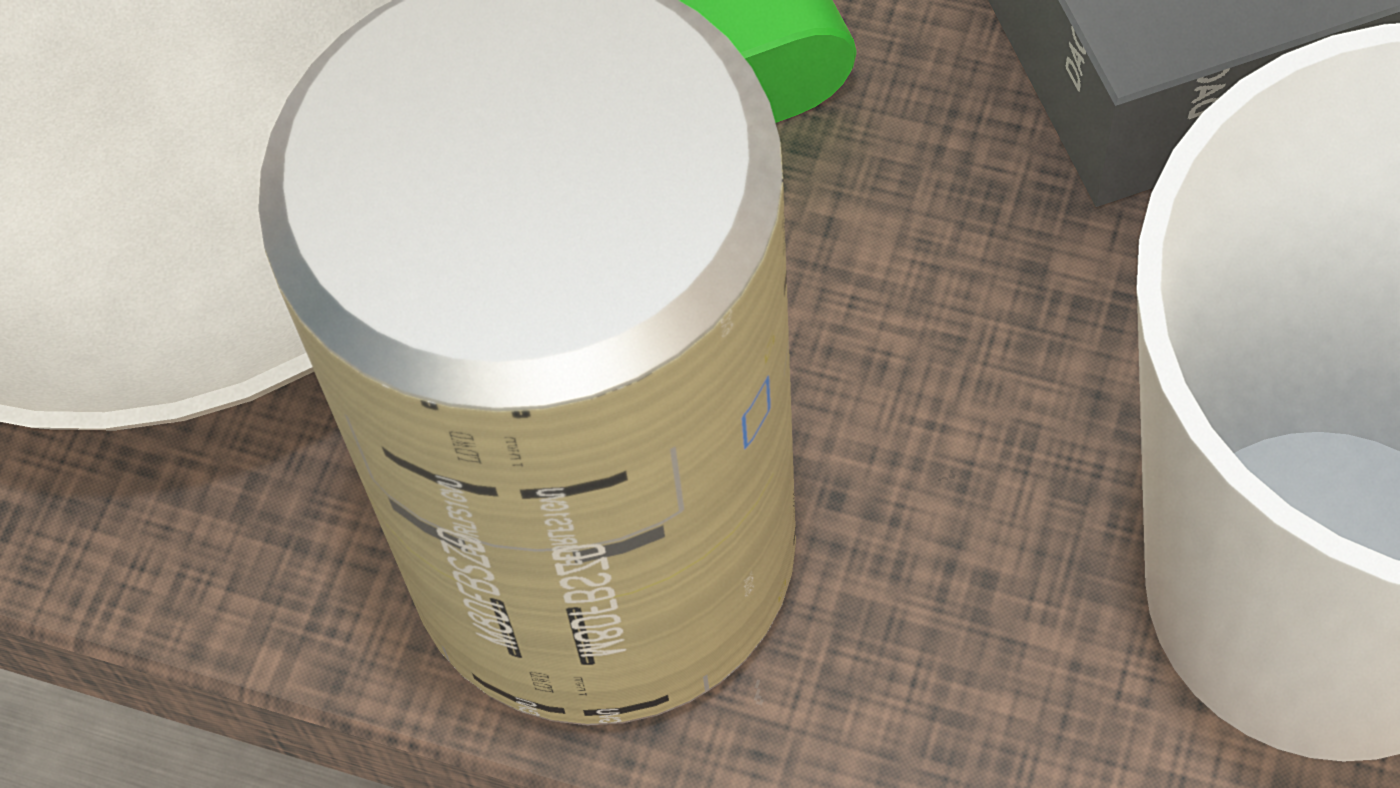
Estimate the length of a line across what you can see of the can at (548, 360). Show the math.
True size: about 6.5 cm
Opposite edges: (314, 369), (788, 352)
Size in pixels = sqrt((788 - 314)^2 + (369 - 352)^2) = 474 px
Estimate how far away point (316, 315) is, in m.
0.277
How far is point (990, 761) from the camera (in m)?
0.371
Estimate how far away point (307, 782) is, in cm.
123.1
